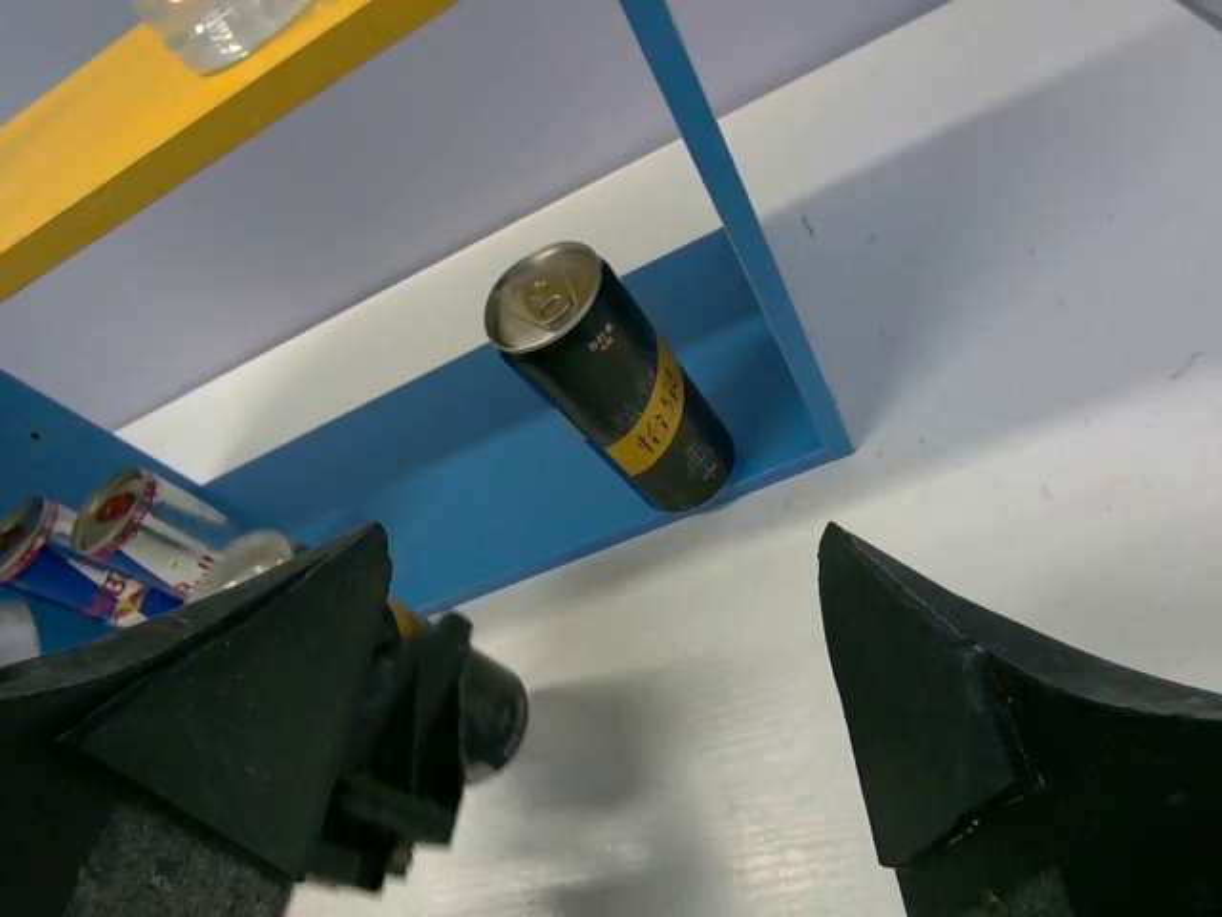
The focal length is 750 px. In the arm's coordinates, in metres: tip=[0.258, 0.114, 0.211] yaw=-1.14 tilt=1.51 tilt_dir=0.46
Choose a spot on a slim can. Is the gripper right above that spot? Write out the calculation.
Slim can: pixel (142, 524)
Spot straight below the gripper: (858, 770)
Gap right in the image ≈ -0.310 m
Gap up in the image ≈ 0.123 m
Image right, in the arm's axes = (cos(yaw), sin(yaw)) = (cos(-1.14), sin(-1.14)) = (0.418, -0.909)
Image up, in the arm's axes = (-sin(yaw), cos(yaw)) = (0.909, 0.418)
Move = gap right · image right + gap up · image up = -0.310 · (0.418, -0.909) + 0.123 · (0.909, 0.418) = (-0.018, 0.333) m
Goal = tip + move = (0.258, 0.114) + (-0.018, 0.333) = (0.240, 0.447) m
Distance to move = √((-0.018)² + 0.333²) = 0.333 m
Lined up (within 0.02 m)? 0.333 ≥ 0.02, so no
